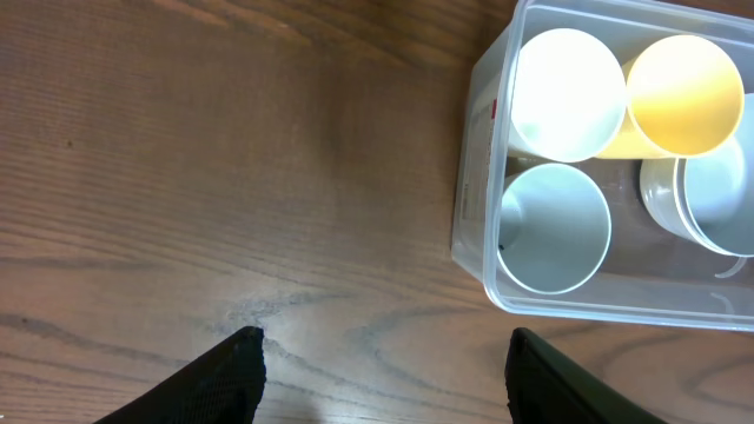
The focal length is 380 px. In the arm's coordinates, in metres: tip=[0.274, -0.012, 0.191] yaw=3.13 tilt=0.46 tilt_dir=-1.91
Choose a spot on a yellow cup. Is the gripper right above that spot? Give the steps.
Yellow cup: pixel (685, 111)
Going straight down, the gripper lands at: (336, 251)
Gap right in the image ≈ 0.227 m
Gap up in the image ≈ 0.102 m
Image right, in the arm's axes = (cos(yaw), sin(yaw)) = (cos(3.13), sin(3.13)) = (-1.000, 0.012)
Image up, in the arm's axes = (-sin(yaw), cos(yaw)) = (-0.012, -1.000)
Move = gap right · image right + gap up · image up = 0.227 · (-1.000, 0.012) + 0.102 · (-0.012, -1.000) = (-0.228, -0.099) m
New position = tip + move = (0.274, -0.012) + (-0.228, -0.099) = (0.046, -0.111) m
Length of the move = √((-0.228)² + (-0.099)²) = 0.249 m
Lined up (within 0.02 m)? 0.249 ≥ 0.02, so no
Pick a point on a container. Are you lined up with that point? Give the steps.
Container: pixel (663, 283)
Going straight down, the gripper lands at: (336, 251)
Gap right in the image ≈ 0.288 m
Gap up in the image ≈ -0.030 m
Image right, in the arm's axes = (cos(yaw), sin(yaw)) = (cos(3.13), sin(3.13)) = (-1.000, 0.012)
Image up, in the arm's axes = (-sin(yaw), cos(yaw)) = (-0.012, -1.000)
Move = gap right · image right + gap up · image up = 0.288 · (-1.000, 0.012) + (-0.030) · (-0.012, -1.000) = (-0.288, 0.033) m
New position = tip + move = (0.274, -0.012) + (-0.288, 0.033) = (-0.014, 0.021) m
Length of the move = √((-0.288)² + 0.033²) = 0.290 m
Lined up (within 0.02 m)? 0.290 ≥ 0.02, so no
